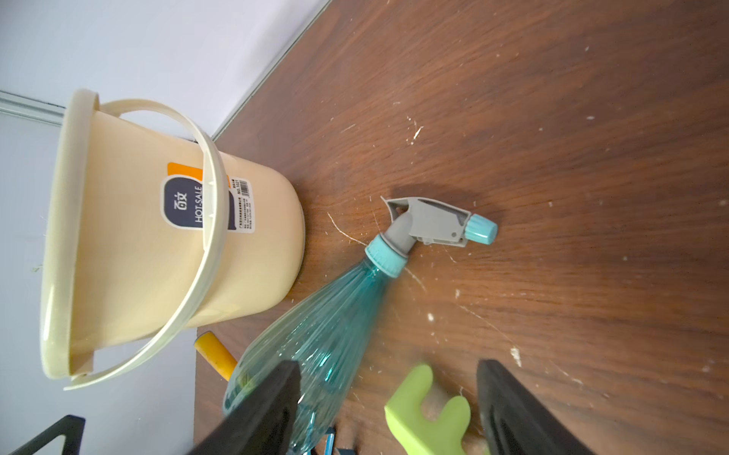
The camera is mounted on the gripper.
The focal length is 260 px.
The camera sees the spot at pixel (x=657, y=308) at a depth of 11.0 cm.
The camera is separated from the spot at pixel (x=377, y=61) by 24.3 cm.
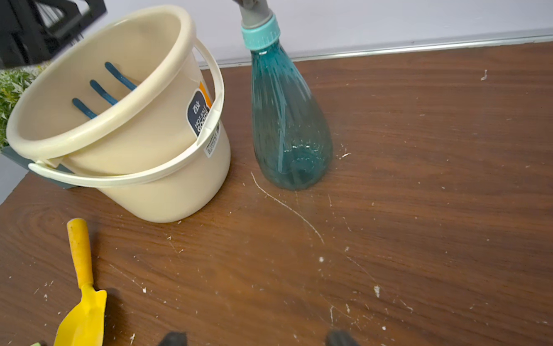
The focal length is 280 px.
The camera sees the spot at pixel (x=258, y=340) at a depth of 26.6 cm.
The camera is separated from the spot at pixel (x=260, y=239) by 33.3 cm.
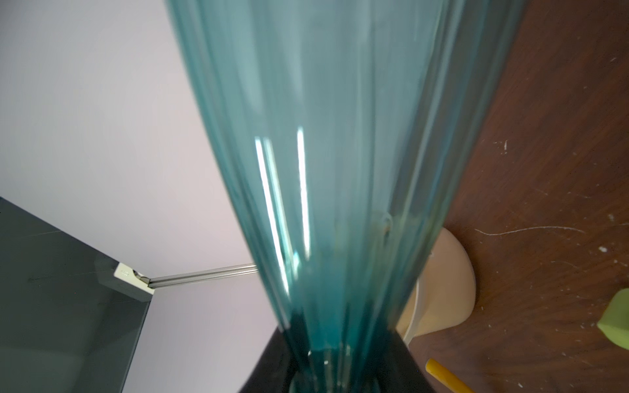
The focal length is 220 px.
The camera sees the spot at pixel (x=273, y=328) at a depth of 76.7 cm.
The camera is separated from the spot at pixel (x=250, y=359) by 72.8 cm.
